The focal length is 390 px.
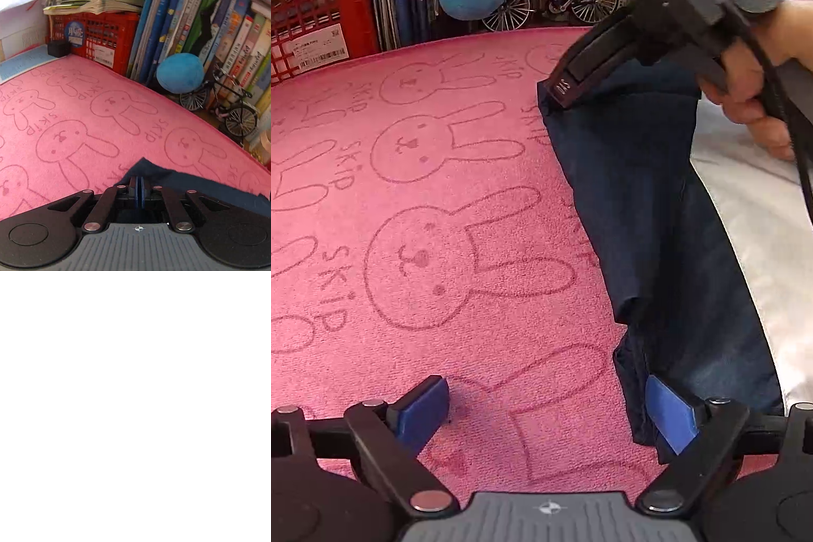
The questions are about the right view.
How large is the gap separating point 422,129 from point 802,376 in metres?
0.271

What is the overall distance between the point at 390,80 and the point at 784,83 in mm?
315

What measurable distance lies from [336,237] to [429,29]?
0.273 meters

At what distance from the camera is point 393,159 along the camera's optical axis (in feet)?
0.793

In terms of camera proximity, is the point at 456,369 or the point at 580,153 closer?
the point at 456,369

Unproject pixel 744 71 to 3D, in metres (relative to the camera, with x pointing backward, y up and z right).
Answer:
(-0.130, 0.083, 0.081)

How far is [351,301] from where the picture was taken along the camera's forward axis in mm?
179

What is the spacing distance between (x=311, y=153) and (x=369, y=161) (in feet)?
0.197

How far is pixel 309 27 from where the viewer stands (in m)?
0.288

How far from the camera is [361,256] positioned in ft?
0.642

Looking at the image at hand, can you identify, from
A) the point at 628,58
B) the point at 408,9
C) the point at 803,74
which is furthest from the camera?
the point at 408,9

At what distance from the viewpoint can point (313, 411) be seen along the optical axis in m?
0.146

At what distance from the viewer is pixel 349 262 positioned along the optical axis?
19.3cm

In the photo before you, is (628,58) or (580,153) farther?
(580,153)

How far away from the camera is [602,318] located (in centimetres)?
17.6

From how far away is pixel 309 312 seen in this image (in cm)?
17.5

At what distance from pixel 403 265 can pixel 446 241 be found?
0.026 metres

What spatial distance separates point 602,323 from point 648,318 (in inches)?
1.03

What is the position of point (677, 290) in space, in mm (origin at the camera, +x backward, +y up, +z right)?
(-157, -8, 56)

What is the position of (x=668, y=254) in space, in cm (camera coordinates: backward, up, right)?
(-16.3, 0.7, 5.4)

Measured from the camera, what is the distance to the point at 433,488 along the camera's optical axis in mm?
62

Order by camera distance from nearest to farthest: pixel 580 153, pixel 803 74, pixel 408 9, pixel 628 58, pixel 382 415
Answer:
1. pixel 382 415
2. pixel 803 74
3. pixel 628 58
4. pixel 580 153
5. pixel 408 9

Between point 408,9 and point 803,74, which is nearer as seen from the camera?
point 803,74
